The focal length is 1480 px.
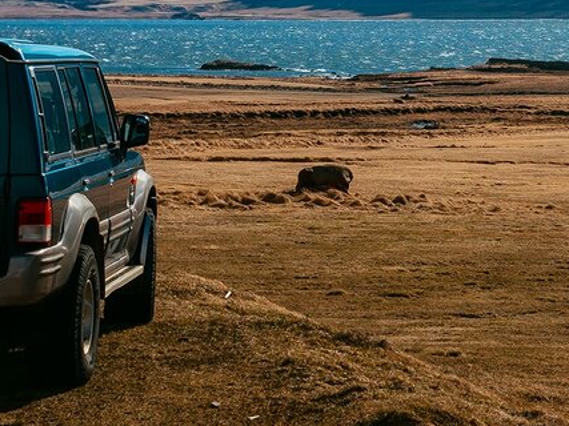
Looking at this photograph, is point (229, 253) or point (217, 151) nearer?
point (229, 253)

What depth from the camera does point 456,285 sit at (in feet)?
61.7

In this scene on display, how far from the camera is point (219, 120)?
60.5m

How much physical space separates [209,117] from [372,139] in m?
10.6

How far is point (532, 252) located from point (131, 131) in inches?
430

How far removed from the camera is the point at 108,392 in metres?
10.1

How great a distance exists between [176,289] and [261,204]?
44.8 feet

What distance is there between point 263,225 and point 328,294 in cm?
581

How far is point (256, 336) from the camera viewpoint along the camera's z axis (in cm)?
1179

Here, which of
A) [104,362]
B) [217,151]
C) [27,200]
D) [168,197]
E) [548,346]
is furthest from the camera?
[217,151]

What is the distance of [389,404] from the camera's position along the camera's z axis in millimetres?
9531

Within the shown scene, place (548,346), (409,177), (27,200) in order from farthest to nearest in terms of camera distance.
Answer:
(409,177)
(548,346)
(27,200)

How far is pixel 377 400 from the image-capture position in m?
9.65

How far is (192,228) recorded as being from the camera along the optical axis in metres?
23.0

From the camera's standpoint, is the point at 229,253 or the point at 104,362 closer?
the point at 104,362

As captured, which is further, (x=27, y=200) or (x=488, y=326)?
(x=488, y=326)

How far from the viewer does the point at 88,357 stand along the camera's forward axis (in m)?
10.3

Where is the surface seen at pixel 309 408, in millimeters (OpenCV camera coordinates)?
(166, 1272, 9703)

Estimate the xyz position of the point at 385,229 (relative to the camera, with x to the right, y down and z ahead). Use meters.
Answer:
(1.62, 0.27, 23.79)

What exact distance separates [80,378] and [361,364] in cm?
211

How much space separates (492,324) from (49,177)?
7.93 metres

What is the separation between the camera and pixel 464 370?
13.6m

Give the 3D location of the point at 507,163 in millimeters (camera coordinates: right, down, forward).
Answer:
(6211, -1395, 41342)
